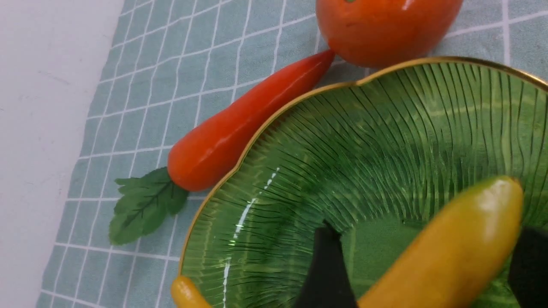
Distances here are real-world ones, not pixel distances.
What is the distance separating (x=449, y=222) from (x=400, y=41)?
96mm

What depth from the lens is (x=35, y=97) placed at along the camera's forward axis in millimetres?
424

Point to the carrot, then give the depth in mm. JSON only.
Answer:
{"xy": [240, 128], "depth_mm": 268}

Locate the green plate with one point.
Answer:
(343, 140)

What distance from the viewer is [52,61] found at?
17.34 inches

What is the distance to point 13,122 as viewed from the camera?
0.405 m

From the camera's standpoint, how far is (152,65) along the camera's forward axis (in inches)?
17.95

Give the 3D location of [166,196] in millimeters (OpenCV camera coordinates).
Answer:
(-88, 30, 309)

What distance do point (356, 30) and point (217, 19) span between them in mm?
256

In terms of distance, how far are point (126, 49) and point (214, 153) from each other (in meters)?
0.314

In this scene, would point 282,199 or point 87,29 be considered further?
point 87,29

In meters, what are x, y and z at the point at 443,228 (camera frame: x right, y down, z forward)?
(0.062, 0.026, 0.145)

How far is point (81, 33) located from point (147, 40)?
2.95 inches

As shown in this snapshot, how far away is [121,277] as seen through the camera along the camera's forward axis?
359 mm

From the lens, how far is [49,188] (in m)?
0.437

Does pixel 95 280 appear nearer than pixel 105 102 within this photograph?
Yes

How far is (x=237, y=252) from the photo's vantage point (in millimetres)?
244

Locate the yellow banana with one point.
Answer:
(450, 248)

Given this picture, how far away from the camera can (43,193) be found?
1.415ft

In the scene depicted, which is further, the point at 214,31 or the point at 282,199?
the point at 214,31
